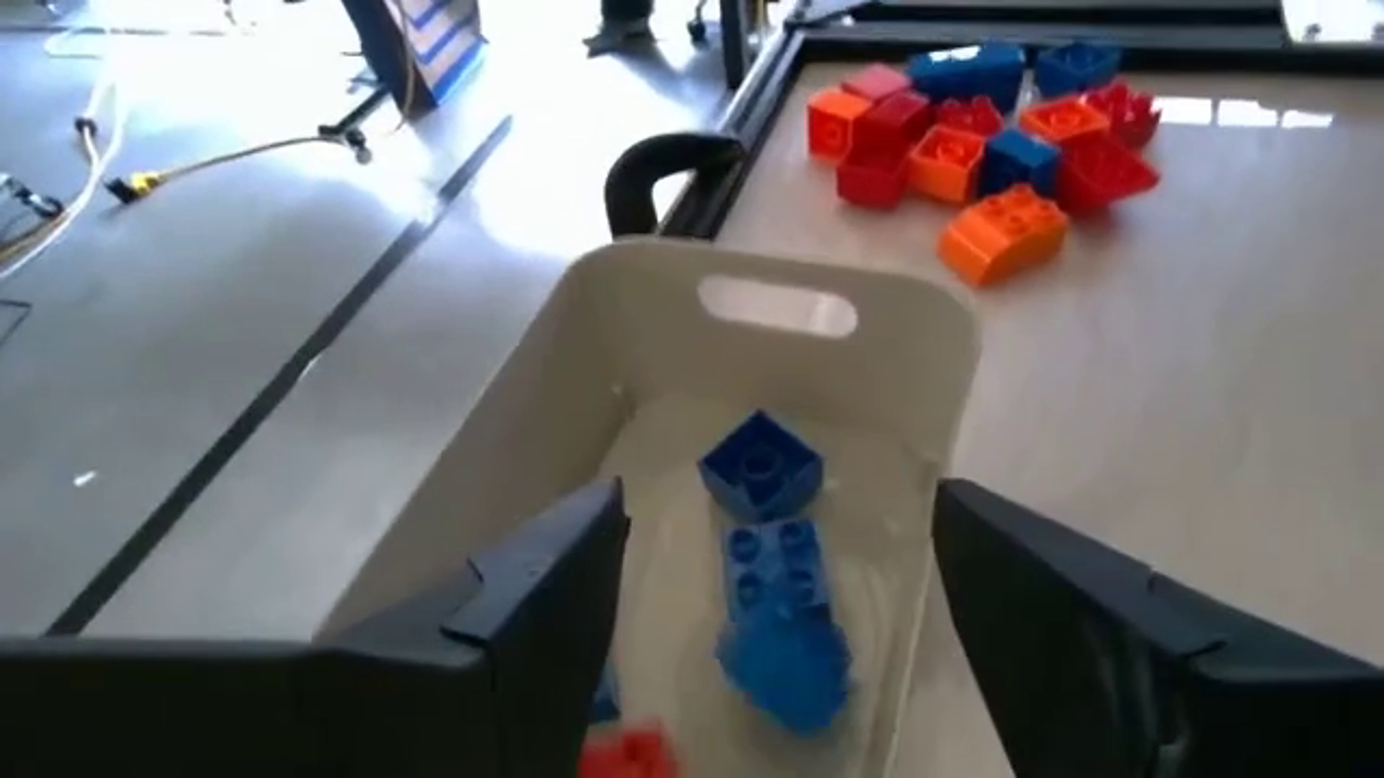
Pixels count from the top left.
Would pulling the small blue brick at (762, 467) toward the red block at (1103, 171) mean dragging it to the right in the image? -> yes
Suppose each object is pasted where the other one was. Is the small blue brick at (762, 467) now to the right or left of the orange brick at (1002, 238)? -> right
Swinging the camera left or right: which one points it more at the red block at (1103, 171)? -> right
